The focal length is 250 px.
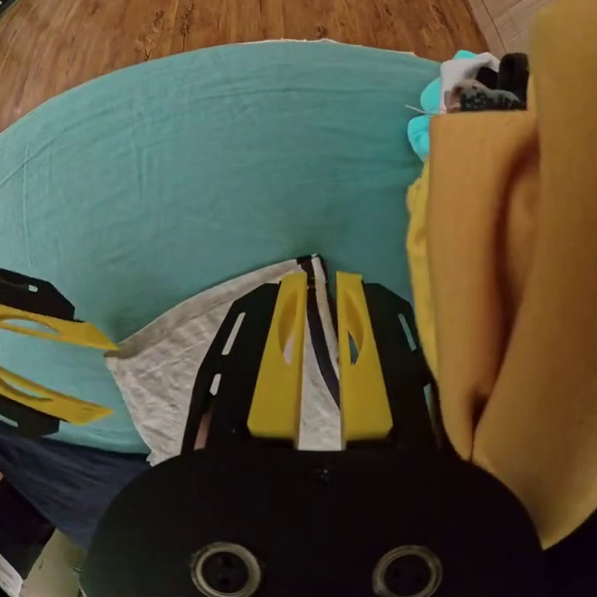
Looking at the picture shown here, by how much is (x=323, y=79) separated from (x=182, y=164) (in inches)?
6.22

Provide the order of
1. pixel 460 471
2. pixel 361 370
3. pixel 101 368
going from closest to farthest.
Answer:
1. pixel 460 471
2. pixel 361 370
3. pixel 101 368

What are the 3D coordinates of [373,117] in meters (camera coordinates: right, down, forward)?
(0.072, -0.178, 0.203)

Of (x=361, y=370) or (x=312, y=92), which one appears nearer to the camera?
(x=361, y=370)

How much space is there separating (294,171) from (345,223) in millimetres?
69

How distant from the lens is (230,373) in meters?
0.07

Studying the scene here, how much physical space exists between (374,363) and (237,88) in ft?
0.83

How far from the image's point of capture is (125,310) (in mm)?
230

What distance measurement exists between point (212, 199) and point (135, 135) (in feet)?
0.35

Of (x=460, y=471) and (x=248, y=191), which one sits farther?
(x=248, y=191)

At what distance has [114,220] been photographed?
8.07 inches

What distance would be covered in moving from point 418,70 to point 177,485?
1.190 feet

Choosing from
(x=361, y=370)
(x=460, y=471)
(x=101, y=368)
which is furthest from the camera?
(x=101, y=368)

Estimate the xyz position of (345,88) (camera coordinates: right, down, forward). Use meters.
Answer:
(0.043, -0.204, 0.191)

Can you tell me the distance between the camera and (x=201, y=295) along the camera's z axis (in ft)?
0.75

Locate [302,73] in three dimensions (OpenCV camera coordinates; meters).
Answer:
(0.000, -0.214, 0.183)

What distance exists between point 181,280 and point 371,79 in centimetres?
27.8

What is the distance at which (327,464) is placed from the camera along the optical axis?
4.9 centimetres

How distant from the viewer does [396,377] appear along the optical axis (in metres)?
0.07

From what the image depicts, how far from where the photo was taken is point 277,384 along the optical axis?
0.07 m

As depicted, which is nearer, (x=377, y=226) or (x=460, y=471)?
(x=460, y=471)

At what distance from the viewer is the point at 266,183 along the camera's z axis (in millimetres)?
213

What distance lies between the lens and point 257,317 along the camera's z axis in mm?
92
